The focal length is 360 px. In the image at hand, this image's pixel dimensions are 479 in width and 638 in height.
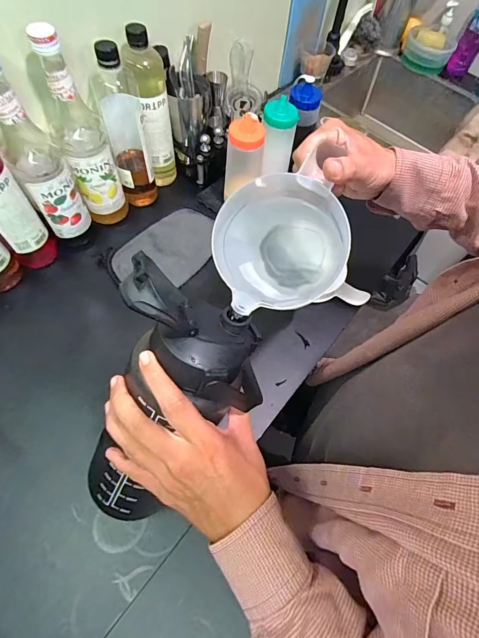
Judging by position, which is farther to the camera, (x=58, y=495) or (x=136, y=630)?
(x=58, y=495)

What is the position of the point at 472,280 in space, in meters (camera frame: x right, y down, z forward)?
(0.200, -0.034, 0.291)

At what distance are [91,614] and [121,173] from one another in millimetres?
607

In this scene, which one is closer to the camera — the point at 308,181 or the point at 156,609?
the point at 308,181

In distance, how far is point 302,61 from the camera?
32.65 inches

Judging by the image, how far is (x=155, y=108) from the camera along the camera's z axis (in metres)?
0.563

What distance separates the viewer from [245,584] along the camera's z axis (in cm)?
29.6

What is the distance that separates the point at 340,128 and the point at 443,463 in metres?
0.289

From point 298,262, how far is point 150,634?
0.459m

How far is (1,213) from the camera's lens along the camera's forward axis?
0.499 metres

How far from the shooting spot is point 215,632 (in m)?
0.447

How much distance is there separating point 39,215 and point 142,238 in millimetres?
162

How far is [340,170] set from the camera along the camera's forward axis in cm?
27.8

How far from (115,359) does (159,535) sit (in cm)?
24.8

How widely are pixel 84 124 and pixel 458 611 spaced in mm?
670

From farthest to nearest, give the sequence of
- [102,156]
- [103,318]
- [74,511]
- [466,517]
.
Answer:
[103,318] > [102,156] > [74,511] > [466,517]

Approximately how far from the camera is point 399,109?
1.073m

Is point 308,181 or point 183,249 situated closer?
point 308,181

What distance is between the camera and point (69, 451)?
1.691 feet

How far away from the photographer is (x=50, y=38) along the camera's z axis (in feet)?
1.303

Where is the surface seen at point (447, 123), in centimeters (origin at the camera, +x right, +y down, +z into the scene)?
(67.0, -63.2, 104.2)

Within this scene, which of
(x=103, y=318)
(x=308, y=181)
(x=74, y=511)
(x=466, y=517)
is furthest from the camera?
(x=103, y=318)

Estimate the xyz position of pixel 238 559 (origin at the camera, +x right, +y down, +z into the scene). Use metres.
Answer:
(0.000, 0.184, 0.298)
